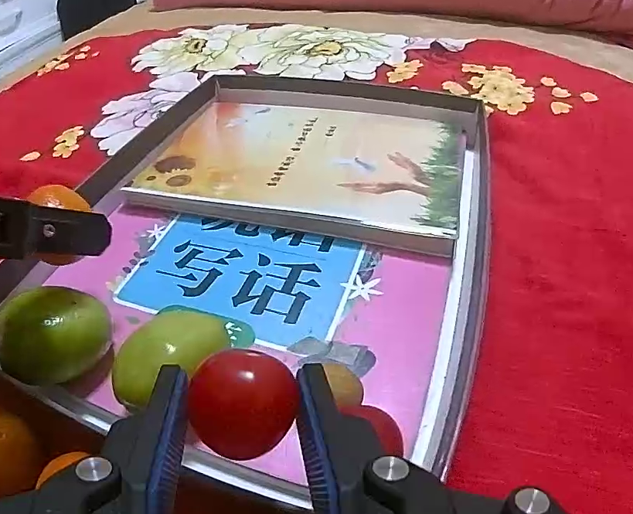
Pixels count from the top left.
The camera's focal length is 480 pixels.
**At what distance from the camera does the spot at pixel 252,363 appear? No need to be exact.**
5in

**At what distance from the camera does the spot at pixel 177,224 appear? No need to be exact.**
11in

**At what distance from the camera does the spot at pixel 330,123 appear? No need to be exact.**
13in

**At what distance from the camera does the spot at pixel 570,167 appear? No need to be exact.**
11in

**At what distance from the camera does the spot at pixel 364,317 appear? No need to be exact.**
9in

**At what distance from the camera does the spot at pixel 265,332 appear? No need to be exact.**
8in

